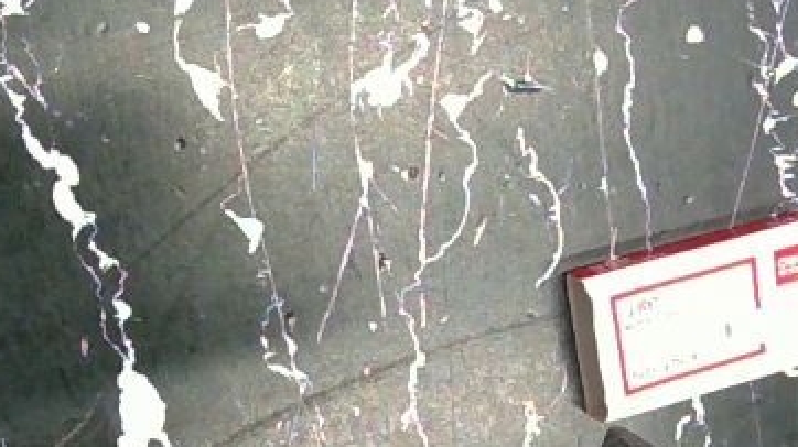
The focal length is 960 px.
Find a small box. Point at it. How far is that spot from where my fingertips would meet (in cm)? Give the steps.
Where the fingertips would meet: pixel (346, 437), depth: about 14.9 cm
Small box: pixel (699, 315), depth: about 24.3 cm
Forward = object depth - fingertip depth = 24.3 - 14.9 = 9.4 cm
Right of the fingertips: about 8.9 cm
Down from the fingertips: about -2.0 cm
Straight-line distance = sqrt(forward^2 + right^2 + down^2) = sqrt(9.4^2 + 8.9^2 + (-2.0)^2) = 13.1 cm
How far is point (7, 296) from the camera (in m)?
0.216
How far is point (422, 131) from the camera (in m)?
0.230
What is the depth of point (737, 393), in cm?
26.3
